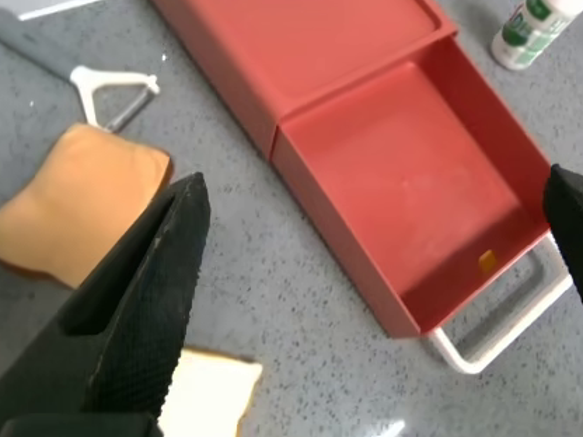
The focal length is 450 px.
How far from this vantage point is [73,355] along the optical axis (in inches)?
2.86

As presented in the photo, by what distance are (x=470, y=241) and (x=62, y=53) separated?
384mm

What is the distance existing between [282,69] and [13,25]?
8.81 inches

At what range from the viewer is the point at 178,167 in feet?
1.255

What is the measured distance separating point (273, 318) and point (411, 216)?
150 mm

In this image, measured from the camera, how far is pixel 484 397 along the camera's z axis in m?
0.356

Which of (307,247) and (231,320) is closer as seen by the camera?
(231,320)

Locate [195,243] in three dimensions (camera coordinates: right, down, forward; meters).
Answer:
(-0.023, 0.006, 0.112)

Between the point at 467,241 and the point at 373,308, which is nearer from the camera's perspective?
the point at 373,308

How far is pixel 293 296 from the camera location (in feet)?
1.183

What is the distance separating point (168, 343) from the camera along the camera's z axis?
95 millimetres

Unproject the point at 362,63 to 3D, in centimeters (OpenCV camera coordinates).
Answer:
(5.9, -12.9, 36.8)

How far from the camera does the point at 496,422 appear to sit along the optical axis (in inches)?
13.80

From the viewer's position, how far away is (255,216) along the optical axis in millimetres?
378

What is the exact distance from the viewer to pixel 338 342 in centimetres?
35.3

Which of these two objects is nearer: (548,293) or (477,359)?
(477,359)

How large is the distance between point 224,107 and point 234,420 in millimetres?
255
